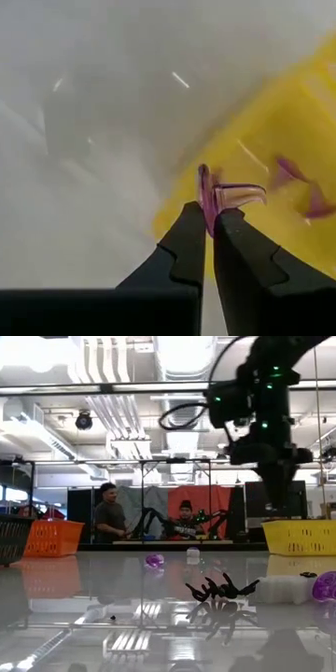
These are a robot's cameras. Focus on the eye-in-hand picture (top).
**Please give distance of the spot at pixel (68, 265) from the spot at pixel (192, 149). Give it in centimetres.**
10.2

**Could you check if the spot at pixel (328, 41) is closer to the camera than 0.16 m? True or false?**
True

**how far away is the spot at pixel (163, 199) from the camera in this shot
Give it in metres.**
0.193

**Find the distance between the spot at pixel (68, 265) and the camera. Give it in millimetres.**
198

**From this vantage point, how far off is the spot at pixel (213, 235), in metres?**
0.096

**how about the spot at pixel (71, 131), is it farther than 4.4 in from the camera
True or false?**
True

